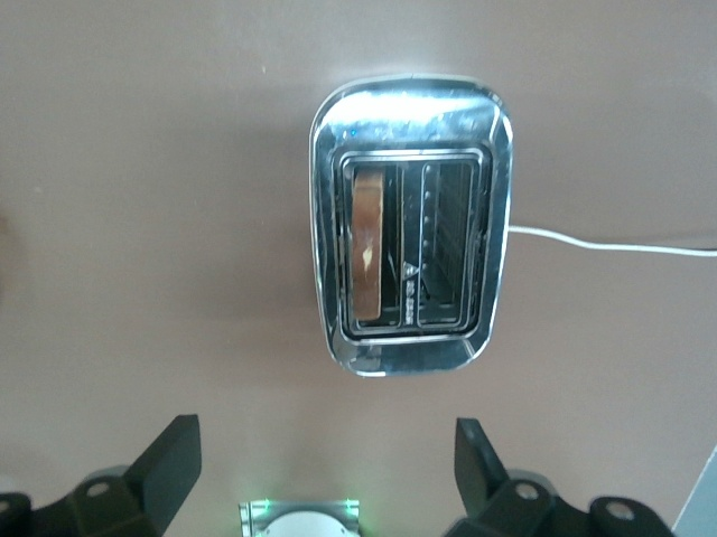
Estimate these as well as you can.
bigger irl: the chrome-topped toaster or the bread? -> chrome-topped toaster
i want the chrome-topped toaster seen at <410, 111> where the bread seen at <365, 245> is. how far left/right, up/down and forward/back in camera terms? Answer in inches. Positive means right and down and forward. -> (-1.2, 3.6, 1.5)
